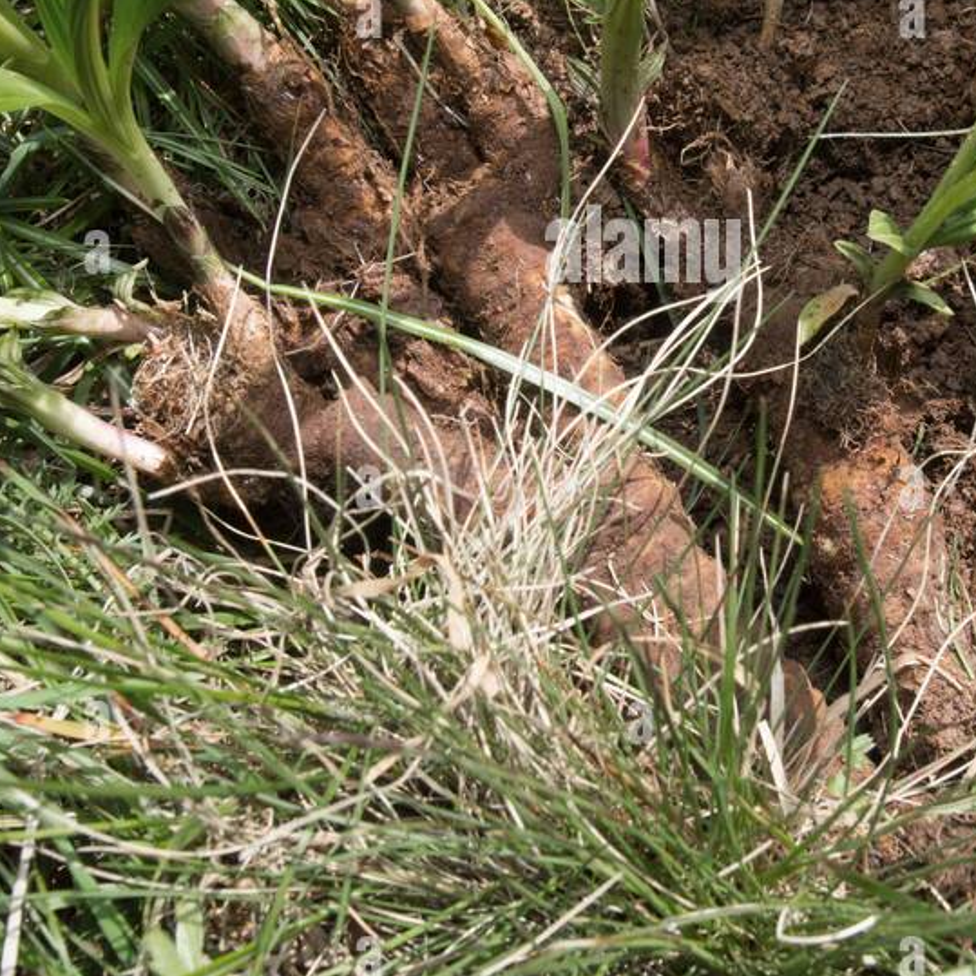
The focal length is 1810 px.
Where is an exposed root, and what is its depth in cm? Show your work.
Position in the image: (893, 580)
Edges: (817, 430), (955, 746)
Apparent span = sqrt((955 - 817)**2 + (746 - 430)**2) = 345 px
True span ~ 11.3 cm
Depth = focal length * true span / apparent span = 1810 * 11.3 / 345 = 59.3 cm
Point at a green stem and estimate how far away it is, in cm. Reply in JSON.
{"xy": [621, 60], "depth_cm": 61.2}
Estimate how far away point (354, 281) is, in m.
0.635
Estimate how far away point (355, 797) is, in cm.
51.6
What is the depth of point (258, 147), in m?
0.649
